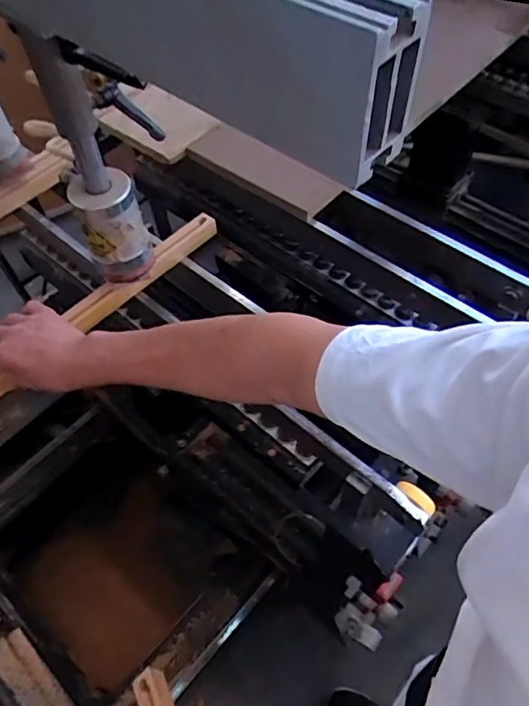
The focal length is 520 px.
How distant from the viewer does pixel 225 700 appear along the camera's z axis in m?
1.228

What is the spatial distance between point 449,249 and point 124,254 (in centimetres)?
44.0

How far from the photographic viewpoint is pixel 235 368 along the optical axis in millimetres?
419

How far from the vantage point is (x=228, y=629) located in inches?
43.94

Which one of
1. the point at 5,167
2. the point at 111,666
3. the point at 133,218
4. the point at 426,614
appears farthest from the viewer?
the point at 111,666

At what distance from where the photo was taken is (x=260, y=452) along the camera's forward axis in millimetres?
717

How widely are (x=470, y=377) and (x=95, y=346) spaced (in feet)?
1.157

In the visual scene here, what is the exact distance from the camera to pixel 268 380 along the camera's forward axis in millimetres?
411

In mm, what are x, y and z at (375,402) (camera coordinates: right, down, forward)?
(69, 31, 323)

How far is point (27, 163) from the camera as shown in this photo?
0.781 m

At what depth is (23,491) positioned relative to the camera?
48.75 inches

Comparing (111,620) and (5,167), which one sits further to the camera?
(111,620)

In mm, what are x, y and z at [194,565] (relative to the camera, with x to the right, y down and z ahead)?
(-205, 620, 1484)

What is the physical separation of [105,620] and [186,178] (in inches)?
47.44

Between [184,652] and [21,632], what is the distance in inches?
12.88

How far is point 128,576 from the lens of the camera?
147.1 cm

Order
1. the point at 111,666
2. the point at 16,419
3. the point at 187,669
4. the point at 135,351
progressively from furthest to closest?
the point at 16,419
the point at 111,666
the point at 187,669
the point at 135,351

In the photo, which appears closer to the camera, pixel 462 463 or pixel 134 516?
pixel 462 463

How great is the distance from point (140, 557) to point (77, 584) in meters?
0.182

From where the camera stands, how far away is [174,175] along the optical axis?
102.2cm

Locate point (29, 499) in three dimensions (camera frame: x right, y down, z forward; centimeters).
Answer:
(-57.4, 35.9, 124.2)

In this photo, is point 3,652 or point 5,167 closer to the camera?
point 5,167

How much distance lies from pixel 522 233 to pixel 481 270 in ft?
2.432
